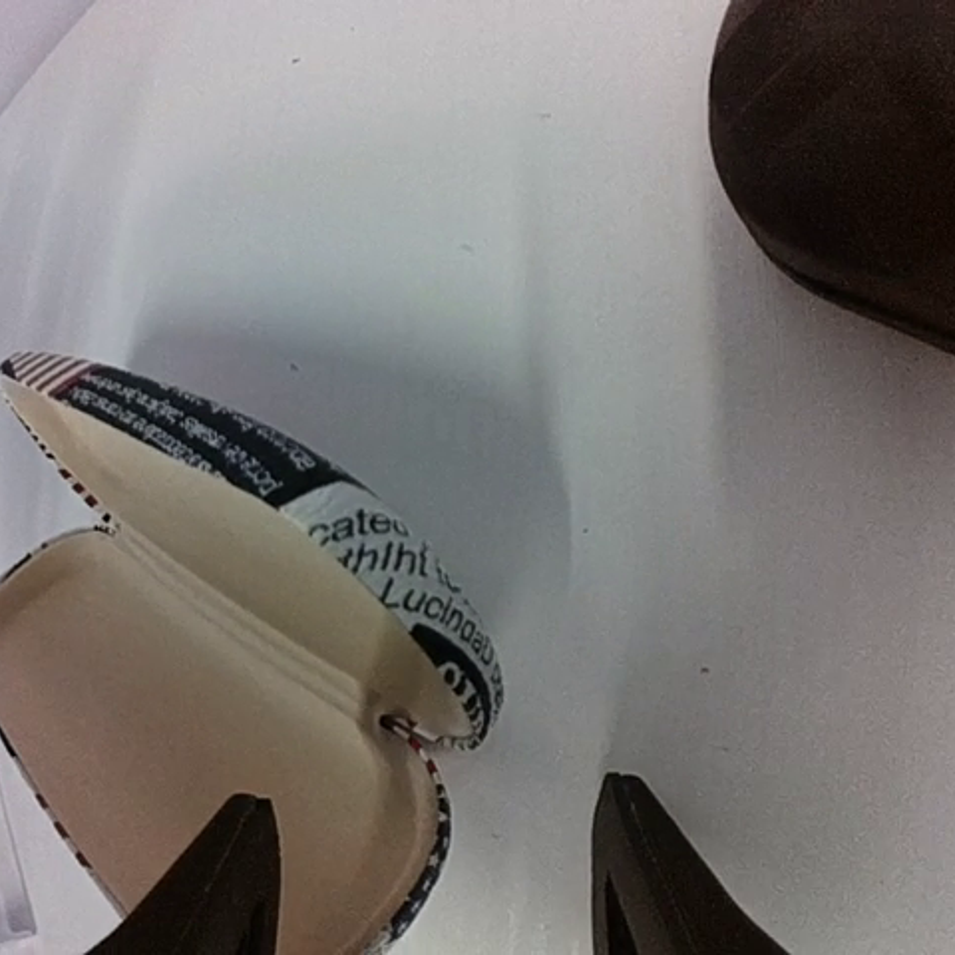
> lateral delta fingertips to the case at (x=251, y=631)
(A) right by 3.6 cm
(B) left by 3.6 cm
(B)
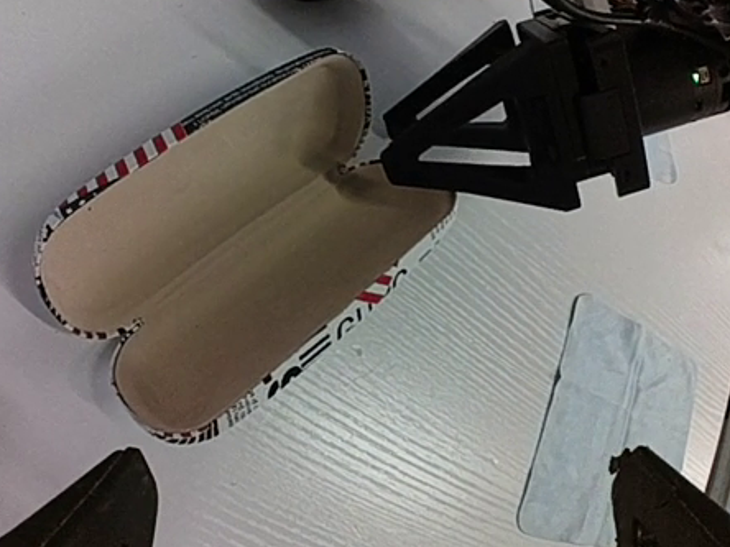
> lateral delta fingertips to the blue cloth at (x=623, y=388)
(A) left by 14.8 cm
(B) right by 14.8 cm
(B)
